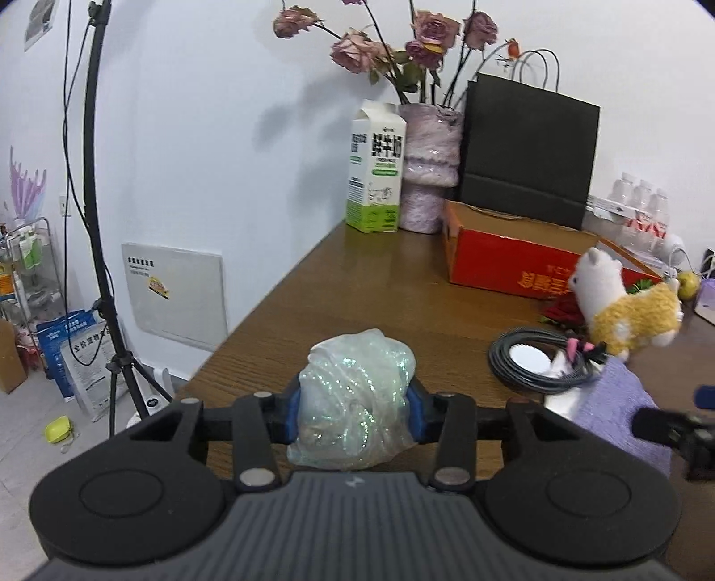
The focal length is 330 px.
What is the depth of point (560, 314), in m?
0.312
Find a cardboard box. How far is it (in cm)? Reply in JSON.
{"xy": [525, 257], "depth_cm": 35.8}
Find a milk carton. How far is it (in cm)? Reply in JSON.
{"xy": [378, 128], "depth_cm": 49.6}
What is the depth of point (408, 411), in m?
0.122
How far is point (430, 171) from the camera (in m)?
0.545
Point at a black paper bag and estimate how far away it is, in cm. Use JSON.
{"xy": [530, 140], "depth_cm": 49.5}
